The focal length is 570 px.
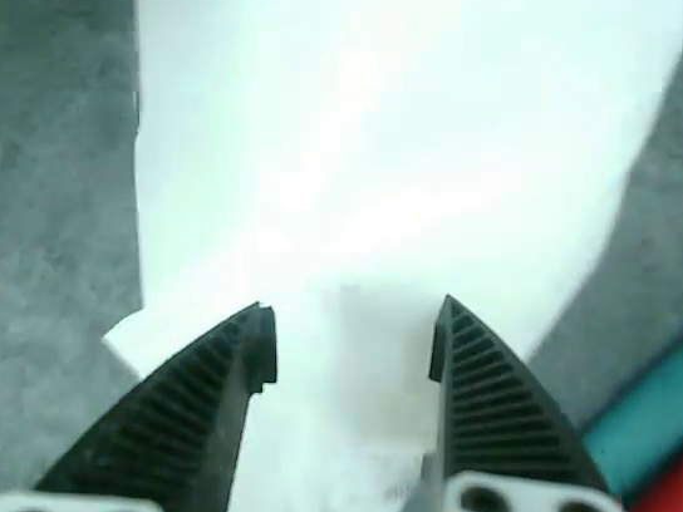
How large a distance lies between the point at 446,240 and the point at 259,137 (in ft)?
0.210

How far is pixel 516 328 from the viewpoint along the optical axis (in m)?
0.190

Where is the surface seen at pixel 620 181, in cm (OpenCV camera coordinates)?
(8.2, -2.2, 17.2)

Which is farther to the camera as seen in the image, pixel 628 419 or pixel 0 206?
pixel 628 419

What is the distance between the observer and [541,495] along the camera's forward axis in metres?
0.078

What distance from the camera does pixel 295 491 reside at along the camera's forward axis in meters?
0.211

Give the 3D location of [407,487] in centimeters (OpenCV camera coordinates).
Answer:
(2.4, 8.5, 21.4)

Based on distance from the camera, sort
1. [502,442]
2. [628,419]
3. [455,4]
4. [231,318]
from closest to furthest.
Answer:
[502,442] < [231,318] < [455,4] < [628,419]

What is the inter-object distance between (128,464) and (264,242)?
0.305 feet

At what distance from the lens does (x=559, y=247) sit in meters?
0.179

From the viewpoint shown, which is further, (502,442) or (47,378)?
(47,378)

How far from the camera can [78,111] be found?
0.150m

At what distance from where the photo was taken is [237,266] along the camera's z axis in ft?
0.566

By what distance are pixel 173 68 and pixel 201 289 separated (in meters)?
0.065

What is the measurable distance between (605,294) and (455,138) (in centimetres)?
7.3

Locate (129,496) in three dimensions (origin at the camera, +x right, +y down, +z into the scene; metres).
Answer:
(-0.029, 0.033, 0.079)

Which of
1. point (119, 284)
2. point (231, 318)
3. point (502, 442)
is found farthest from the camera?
point (119, 284)

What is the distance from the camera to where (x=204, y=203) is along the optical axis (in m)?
0.164

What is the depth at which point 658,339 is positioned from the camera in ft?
0.642

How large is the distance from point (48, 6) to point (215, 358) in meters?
0.100

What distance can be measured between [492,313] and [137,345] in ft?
0.375

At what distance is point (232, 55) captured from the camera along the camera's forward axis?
148 mm
